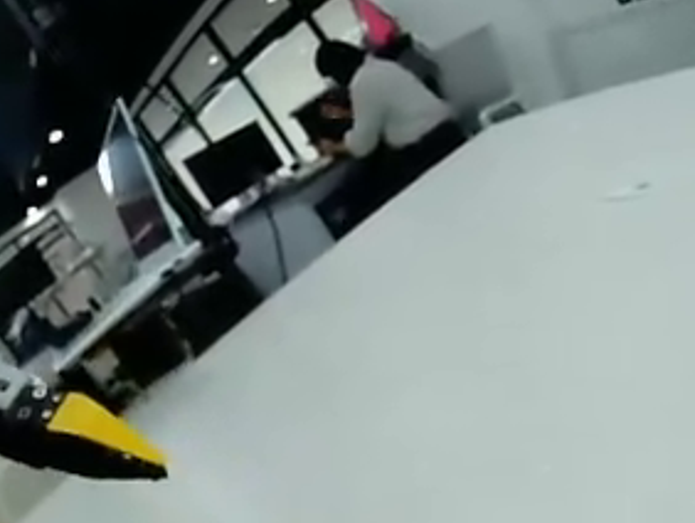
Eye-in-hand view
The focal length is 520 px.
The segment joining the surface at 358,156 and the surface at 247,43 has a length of 2.26 metres.
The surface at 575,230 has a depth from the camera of 0.40 metres.
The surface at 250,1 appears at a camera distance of 3.61 metres.
